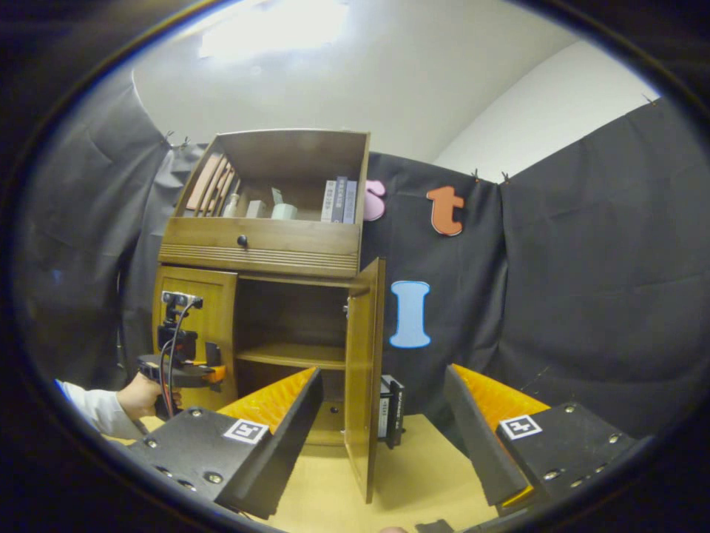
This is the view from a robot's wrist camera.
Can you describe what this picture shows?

A fisheye view past two gripper jaws shows a wooden cabinet with an open door in front of dark curtains, with a hand holding another device at the left.

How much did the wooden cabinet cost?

I can't tell from the photo.

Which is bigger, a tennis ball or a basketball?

A basketball

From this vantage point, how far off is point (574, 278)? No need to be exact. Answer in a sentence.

Seen from the camera, point (574, 278) lies at a depth of 60 cm.

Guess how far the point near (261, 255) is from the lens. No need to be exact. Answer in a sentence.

Along the camera's viewing axis, the point near (261, 255) is 53 cm out.

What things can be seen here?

Wooden cabinet, books, colourful letter shapes, dark curtains, gripper jaws, a hand, a ceiling light

